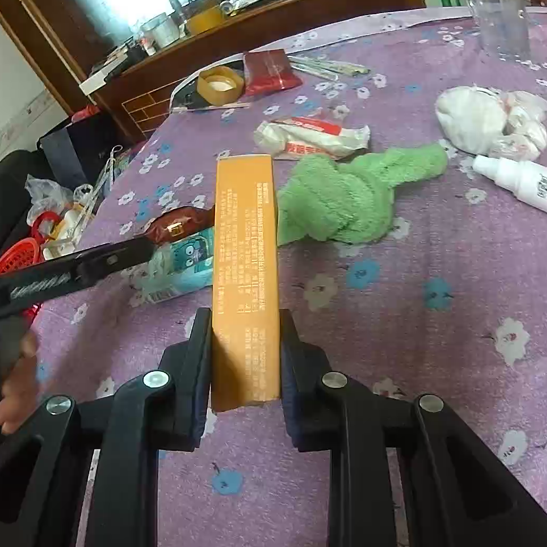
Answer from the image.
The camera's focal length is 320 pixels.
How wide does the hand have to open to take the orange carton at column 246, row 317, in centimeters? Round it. I'd estimate 2 centimeters.
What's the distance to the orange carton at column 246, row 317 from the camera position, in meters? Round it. Around 0.11 meters.
